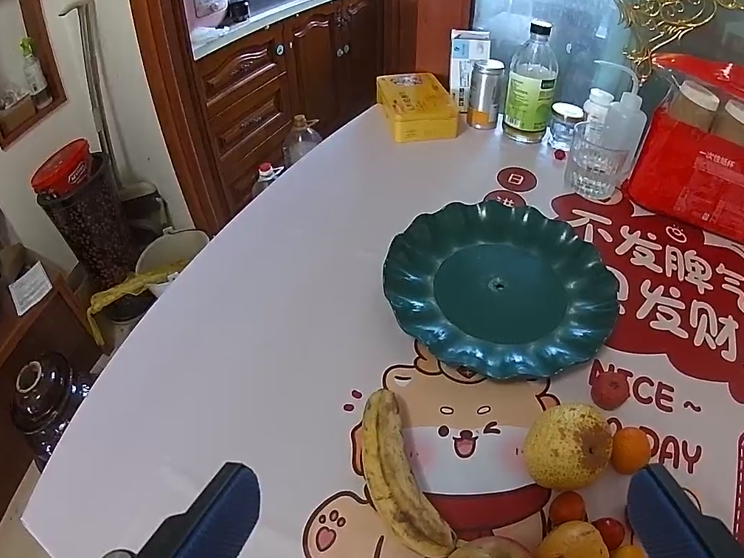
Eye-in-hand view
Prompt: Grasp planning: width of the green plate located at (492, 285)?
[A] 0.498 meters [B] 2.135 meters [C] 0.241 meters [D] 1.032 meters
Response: C

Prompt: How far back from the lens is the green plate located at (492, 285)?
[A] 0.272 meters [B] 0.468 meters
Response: B

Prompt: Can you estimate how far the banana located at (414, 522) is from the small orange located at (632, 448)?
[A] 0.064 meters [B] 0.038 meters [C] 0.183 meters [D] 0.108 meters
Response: C

